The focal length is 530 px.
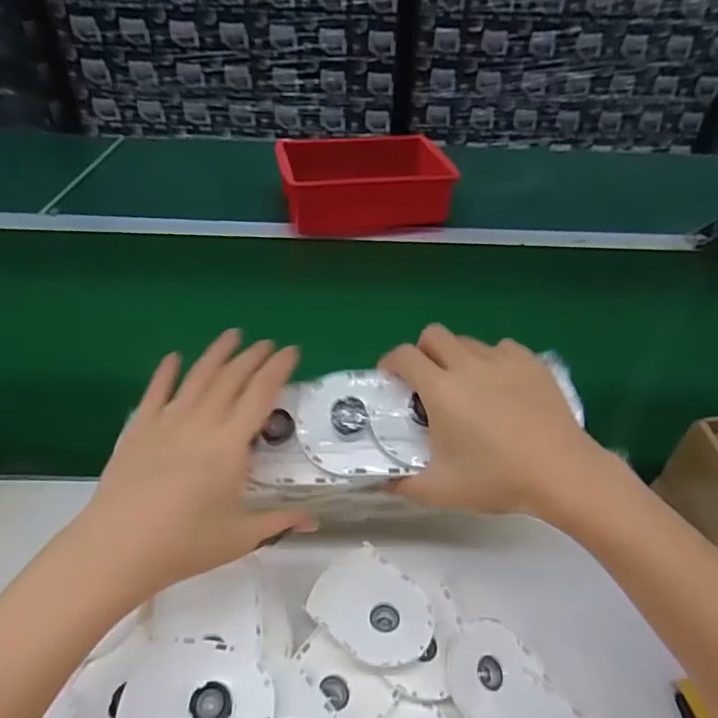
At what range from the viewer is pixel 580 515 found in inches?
8.95

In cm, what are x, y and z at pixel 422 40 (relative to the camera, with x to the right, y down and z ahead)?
(23.1, -115.8, 194.1)

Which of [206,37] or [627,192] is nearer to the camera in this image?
[627,192]

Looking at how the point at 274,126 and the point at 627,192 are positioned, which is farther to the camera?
the point at 274,126

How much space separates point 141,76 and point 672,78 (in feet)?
6.582

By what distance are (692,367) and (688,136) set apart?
1.881 meters

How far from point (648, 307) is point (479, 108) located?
1494 millimetres

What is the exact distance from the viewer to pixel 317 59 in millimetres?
1932

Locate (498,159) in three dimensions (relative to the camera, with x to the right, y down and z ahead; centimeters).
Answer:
(29.4, -41.9, 112.0)

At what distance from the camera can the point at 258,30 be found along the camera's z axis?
189.4cm

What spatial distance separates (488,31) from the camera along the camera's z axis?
190.4 cm

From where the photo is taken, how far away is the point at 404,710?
305mm

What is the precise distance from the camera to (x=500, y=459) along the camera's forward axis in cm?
24.3

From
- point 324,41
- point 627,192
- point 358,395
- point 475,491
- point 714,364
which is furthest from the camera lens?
point 324,41

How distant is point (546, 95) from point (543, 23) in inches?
9.80

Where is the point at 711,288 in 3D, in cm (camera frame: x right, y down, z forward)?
(51.9, -10.3, 78.5)

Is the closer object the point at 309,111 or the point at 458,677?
the point at 458,677

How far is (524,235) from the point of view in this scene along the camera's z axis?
31.95 inches

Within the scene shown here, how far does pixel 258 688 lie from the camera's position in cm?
27.1

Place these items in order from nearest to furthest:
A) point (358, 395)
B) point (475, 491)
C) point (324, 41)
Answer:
point (475, 491)
point (358, 395)
point (324, 41)

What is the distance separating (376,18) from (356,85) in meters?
0.230

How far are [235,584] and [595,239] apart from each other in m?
0.700

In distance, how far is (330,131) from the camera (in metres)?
2.110
